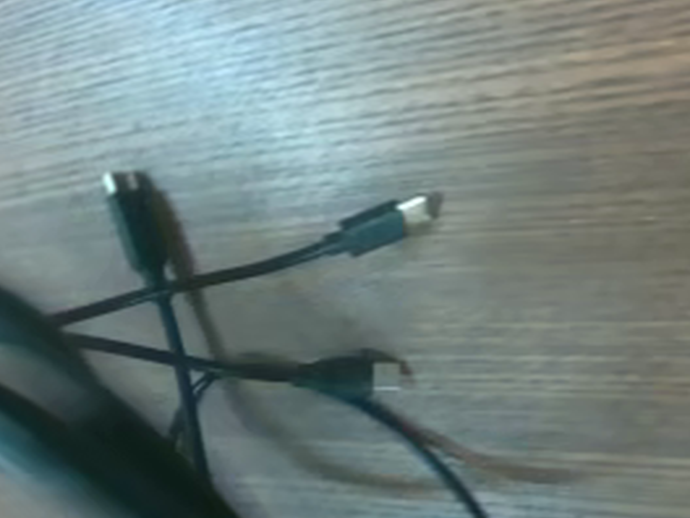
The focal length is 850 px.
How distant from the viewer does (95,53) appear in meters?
0.256

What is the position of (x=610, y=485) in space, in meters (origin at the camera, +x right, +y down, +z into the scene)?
(0.066, 0.056, 0.204)

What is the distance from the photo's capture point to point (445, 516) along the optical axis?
22.8 centimetres

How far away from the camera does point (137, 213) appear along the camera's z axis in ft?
0.847

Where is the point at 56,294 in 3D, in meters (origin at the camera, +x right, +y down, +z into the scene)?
(-0.094, 0.012, 0.283)

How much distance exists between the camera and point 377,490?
0.778ft

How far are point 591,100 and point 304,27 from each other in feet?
0.254

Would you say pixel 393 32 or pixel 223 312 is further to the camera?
pixel 223 312

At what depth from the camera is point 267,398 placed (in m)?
0.250

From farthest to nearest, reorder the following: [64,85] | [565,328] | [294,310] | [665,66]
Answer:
[64,85] > [294,310] > [565,328] > [665,66]

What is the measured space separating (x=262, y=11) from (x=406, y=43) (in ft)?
0.140

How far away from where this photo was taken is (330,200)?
227mm

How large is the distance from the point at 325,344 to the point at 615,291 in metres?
0.082

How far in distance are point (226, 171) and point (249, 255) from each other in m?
0.024

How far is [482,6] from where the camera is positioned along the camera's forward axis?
198 millimetres

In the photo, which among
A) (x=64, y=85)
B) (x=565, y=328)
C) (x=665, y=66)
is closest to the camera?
(x=665, y=66)

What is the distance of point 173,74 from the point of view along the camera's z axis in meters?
0.244

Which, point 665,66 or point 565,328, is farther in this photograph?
point 565,328

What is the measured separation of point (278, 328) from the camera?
0.243 metres

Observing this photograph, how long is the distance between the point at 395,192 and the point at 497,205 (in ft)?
0.090

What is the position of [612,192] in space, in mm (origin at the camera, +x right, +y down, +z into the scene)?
(62, -15, 191)

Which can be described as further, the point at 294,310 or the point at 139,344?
the point at 139,344
